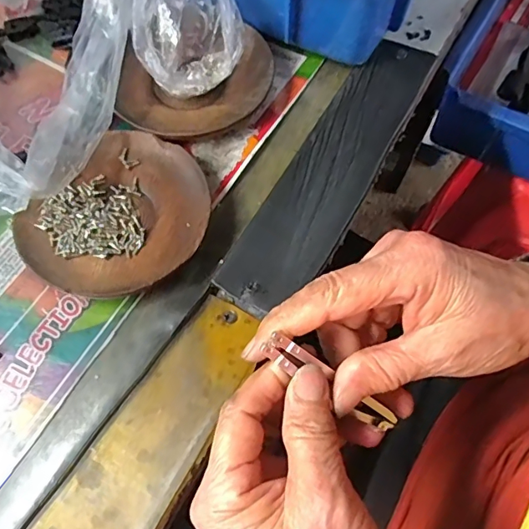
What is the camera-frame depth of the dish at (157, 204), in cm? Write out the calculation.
Edges: (47, 282), (189, 154)
Physical size parallel to the image plane ≈ 11.6 cm
Size in pixels = √((189 − 47)² + (282 − 154)²) = 191 px
Focal length ≈ 470 px
Depth = focal length × physical size / size in pixels = 470 × 11.6 / 191 = 28.5 cm
